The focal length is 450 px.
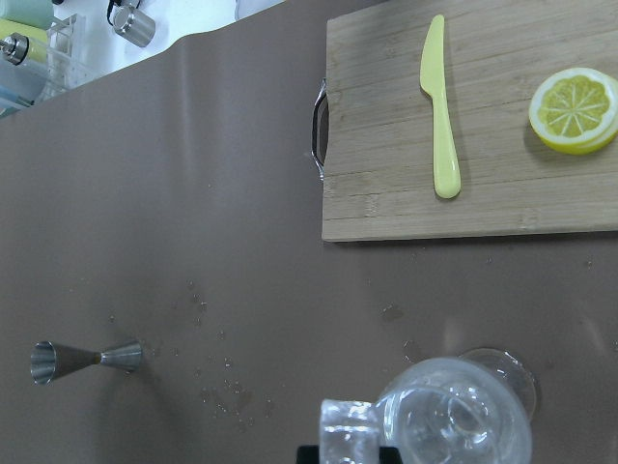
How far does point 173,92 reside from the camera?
0.612 metres

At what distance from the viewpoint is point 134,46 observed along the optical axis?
0.848 meters

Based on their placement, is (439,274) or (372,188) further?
(372,188)

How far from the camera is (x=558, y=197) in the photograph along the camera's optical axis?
1.129 ft

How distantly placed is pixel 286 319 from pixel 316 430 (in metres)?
0.111

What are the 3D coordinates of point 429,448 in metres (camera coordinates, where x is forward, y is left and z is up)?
(0.203, -0.054, -0.099)

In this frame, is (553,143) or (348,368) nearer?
(553,143)

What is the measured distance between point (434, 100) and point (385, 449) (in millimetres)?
329

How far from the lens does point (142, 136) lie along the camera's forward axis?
0.634 metres

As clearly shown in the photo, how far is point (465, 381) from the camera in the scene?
0.223 meters

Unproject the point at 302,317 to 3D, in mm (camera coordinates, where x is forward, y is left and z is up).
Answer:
(460, 8, -90)

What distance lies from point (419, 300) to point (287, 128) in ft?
0.790

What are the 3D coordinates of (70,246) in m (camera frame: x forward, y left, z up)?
(0.682, 0.365, -0.024)

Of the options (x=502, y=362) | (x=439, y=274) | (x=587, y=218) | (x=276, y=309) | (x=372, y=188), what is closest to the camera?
(x=587, y=218)

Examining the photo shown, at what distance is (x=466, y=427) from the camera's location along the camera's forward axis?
0.203m

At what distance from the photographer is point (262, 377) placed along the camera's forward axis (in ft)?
1.556

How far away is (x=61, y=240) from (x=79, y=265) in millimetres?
68

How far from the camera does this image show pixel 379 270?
1.398 feet

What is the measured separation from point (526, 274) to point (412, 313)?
0.101 m

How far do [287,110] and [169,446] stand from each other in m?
0.414

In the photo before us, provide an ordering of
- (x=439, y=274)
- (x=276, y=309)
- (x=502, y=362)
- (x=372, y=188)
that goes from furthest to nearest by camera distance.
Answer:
(x=276, y=309) → (x=372, y=188) → (x=439, y=274) → (x=502, y=362)

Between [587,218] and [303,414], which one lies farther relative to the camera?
[303,414]

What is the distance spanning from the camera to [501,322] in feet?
1.200
